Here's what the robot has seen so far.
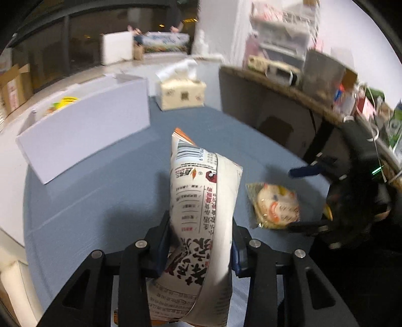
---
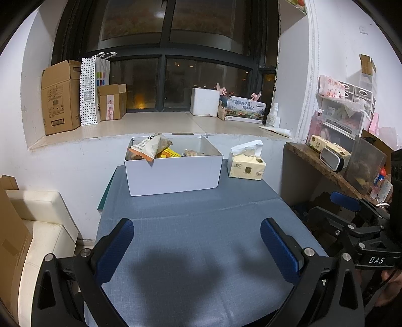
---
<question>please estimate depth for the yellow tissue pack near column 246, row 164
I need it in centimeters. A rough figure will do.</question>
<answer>55 cm</answer>
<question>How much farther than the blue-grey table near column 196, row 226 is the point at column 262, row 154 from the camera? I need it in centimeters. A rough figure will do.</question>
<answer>38 cm</answer>
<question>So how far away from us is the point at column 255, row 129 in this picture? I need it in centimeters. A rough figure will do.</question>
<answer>81 cm</answer>
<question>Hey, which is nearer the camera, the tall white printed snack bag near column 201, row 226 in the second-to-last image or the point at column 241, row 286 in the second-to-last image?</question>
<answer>the tall white printed snack bag near column 201, row 226 in the second-to-last image</answer>
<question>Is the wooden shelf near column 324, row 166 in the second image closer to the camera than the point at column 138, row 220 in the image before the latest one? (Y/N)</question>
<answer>N</answer>
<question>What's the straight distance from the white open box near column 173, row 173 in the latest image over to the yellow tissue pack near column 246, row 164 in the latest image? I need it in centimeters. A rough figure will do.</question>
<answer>27 cm</answer>
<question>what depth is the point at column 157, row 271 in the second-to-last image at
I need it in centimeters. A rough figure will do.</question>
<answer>6 cm</answer>
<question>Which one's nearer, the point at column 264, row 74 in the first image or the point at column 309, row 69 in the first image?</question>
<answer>the point at column 309, row 69 in the first image</answer>
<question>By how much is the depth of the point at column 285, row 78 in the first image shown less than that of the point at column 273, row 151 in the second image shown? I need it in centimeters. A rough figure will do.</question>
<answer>31 cm</answer>
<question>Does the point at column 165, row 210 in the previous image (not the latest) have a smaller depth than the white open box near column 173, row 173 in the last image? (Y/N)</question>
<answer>Y</answer>
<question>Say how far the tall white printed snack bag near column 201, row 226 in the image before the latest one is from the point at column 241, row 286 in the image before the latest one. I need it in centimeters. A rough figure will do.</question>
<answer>13 cm</answer>
